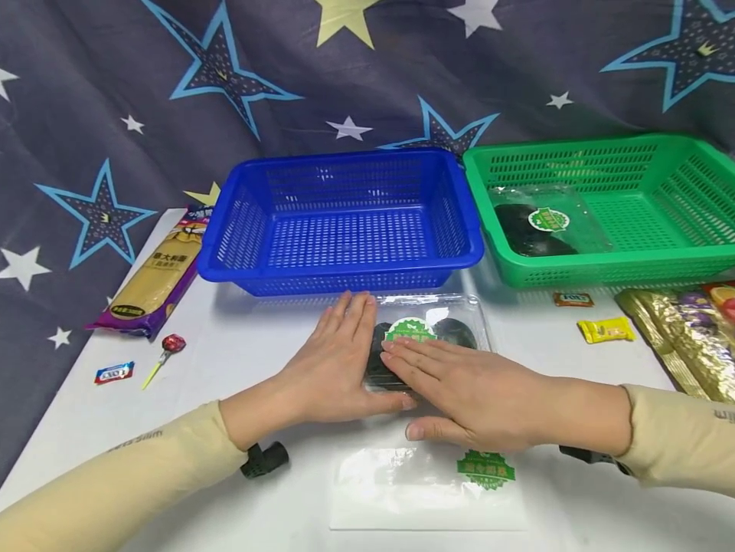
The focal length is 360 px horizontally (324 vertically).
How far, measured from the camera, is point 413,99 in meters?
0.488

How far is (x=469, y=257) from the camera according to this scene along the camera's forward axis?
1.354 feet

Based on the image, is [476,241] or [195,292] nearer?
[476,241]

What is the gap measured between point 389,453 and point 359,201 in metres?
0.434

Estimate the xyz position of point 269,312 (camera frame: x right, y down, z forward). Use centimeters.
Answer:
(-13.9, 5.7, 50.7)

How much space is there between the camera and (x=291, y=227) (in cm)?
60.6

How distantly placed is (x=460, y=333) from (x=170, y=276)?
42.2cm

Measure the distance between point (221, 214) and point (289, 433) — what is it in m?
0.325

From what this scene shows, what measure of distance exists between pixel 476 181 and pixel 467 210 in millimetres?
69

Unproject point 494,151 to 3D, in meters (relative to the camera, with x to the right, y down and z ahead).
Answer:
(0.197, -0.214, 0.560)

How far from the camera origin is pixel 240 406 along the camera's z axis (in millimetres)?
299

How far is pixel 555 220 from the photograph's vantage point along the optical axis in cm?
48.1

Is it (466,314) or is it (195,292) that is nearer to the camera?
(466,314)

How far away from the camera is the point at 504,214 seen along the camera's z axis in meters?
0.526

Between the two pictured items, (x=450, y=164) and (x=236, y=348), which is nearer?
(x=236, y=348)

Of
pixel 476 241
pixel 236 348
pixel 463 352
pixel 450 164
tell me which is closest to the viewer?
pixel 463 352

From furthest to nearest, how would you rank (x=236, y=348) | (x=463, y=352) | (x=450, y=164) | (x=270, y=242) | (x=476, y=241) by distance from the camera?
(x=270, y=242) → (x=450, y=164) → (x=236, y=348) → (x=476, y=241) → (x=463, y=352)

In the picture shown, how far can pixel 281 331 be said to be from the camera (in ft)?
1.603

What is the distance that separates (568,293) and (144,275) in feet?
1.981

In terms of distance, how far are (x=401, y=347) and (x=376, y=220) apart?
29.7 cm

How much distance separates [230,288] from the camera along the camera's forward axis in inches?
21.28

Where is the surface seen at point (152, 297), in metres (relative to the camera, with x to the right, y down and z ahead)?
(-0.303, 0.034, 0.503)

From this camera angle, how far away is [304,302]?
504 mm
